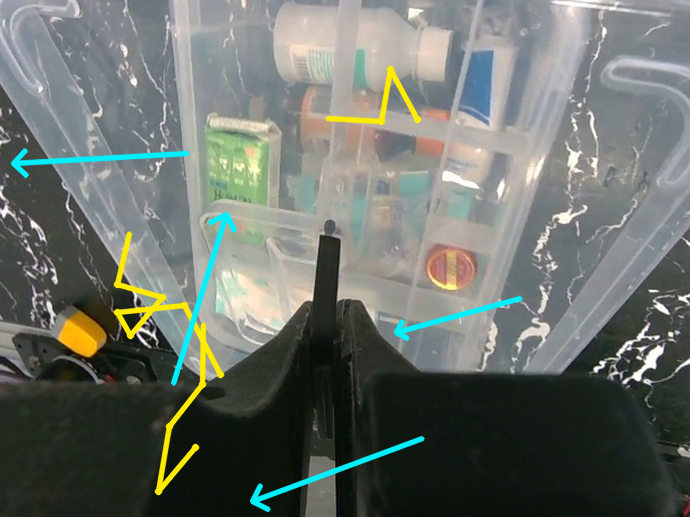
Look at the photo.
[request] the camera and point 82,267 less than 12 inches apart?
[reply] no
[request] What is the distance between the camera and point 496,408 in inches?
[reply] 1.2 inches
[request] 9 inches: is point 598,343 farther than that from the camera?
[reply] yes
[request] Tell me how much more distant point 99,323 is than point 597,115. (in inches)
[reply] 9.3 inches
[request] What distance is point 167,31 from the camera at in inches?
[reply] 12.5 inches
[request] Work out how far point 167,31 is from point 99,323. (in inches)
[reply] 13.3 inches
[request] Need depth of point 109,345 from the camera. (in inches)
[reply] 20.6 inches
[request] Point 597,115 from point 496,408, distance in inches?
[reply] 11.6 inches
